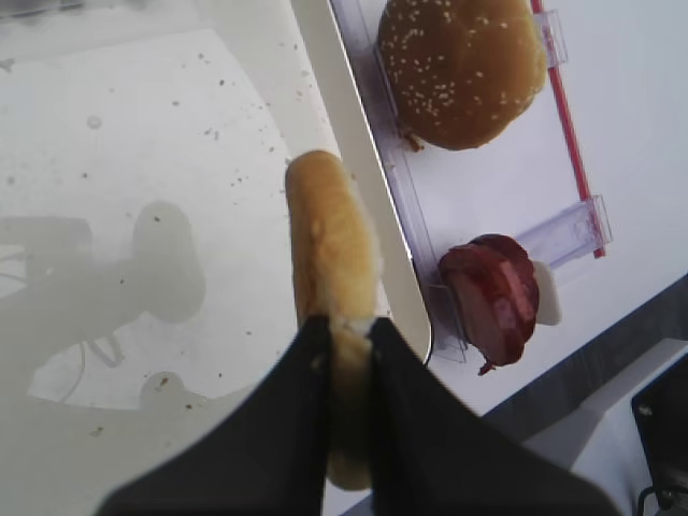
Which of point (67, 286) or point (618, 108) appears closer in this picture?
point (67, 286)

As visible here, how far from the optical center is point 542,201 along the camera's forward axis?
37.6 centimetres

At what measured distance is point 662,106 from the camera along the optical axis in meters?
0.439

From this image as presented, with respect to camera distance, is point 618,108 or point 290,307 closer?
point 290,307

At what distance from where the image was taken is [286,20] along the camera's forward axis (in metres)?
0.283

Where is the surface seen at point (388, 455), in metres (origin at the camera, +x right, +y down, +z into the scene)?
(0.006, 0.032, 0.076)

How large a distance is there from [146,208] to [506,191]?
9.18 inches

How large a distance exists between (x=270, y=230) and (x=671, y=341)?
35.5 cm

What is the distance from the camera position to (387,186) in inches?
11.21

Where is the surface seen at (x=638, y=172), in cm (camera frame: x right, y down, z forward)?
(23.4, -4.9, 42.5)

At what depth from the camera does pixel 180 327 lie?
10.08 inches

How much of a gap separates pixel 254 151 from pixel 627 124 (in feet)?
1.014

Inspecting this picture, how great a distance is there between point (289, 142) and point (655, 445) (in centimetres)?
33.7

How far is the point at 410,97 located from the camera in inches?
10.43

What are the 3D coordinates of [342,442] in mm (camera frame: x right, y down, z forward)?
(-1, 43, 108)

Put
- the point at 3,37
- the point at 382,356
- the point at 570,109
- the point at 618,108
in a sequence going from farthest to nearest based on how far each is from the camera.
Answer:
1. the point at 618,108
2. the point at 570,109
3. the point at 3,37
4. the point at 382,356

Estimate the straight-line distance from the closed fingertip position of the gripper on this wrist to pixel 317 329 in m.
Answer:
0.016

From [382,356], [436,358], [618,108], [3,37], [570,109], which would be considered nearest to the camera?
[382,356]

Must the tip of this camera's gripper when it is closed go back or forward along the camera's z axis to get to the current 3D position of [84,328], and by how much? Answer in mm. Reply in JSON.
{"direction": "forward", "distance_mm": 115}

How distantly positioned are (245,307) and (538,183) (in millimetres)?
227

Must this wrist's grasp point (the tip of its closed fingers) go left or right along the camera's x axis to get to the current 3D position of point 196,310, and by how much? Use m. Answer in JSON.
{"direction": "left", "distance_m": 0.074}

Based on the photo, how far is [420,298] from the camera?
0.296 meters

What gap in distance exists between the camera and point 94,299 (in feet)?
0.782

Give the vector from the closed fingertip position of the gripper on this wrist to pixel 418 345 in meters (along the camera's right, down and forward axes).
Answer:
(0.041, 0.037, 0.183)

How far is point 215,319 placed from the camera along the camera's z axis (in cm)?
26.4

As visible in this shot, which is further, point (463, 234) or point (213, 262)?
point (463, 234)

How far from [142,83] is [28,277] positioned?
100 mm
